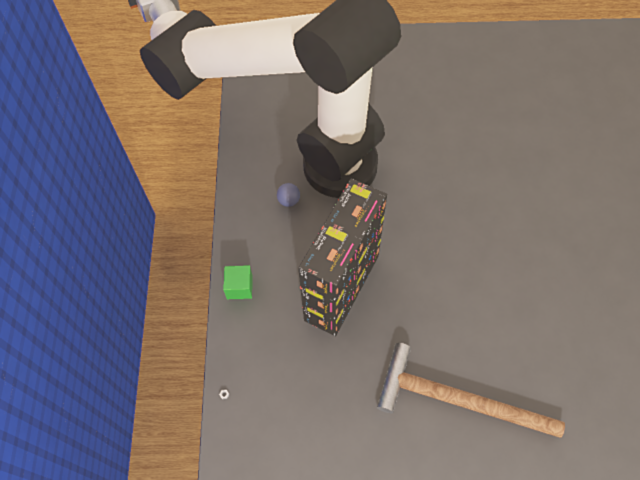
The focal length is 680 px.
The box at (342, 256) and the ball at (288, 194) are 29 cm apart.
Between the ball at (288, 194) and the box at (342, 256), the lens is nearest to the box.
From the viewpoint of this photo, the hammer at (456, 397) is 107 cm away.
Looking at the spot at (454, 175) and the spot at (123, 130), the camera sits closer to the spot at (454, 175).
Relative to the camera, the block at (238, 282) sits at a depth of 115 cm.
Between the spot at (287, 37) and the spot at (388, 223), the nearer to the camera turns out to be the spot at (287, 37).
